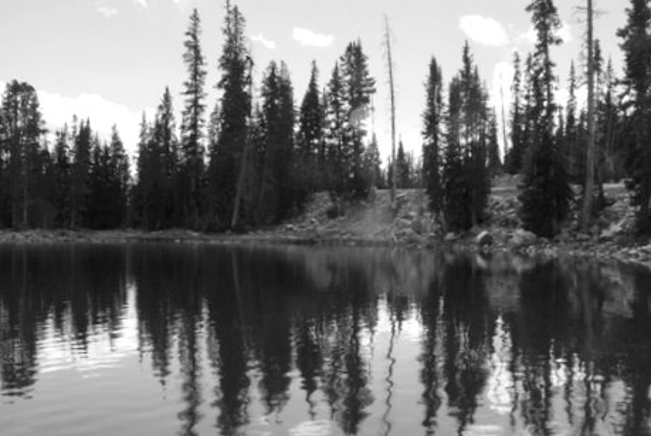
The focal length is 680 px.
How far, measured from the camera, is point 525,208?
44.5 meters

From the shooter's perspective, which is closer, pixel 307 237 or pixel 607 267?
pixel 607 267

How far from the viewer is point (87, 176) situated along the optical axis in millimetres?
79406

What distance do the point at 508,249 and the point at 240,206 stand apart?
31002mm

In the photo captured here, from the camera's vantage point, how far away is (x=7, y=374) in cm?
1274

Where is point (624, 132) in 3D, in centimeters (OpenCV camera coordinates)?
(2227, -634, 4905)

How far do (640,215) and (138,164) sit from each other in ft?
195

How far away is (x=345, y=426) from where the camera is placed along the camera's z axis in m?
9.26

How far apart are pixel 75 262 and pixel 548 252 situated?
2720cm

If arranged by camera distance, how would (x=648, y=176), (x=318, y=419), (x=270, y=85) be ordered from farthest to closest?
(x=270, y=85)
(x=648, y=176)
(x=318, y=419)

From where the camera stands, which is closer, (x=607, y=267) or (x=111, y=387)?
(x=111, y=387)

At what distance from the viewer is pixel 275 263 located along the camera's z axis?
3633 centimetres

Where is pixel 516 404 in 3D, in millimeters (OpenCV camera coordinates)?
(2887, 2802, 10051)

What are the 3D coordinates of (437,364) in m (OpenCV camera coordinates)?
(2.14, 2.78, 12.80)

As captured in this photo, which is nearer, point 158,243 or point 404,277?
point 404,277

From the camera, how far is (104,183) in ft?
267

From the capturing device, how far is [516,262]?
3533cm

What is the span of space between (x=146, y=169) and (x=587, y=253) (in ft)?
166

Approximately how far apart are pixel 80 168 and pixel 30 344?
66.3 meters

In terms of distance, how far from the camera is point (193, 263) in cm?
3673

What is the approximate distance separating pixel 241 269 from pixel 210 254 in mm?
10758

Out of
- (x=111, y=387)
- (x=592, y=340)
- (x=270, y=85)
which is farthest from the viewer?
(x=270, y=85)

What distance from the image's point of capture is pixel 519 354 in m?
13.3
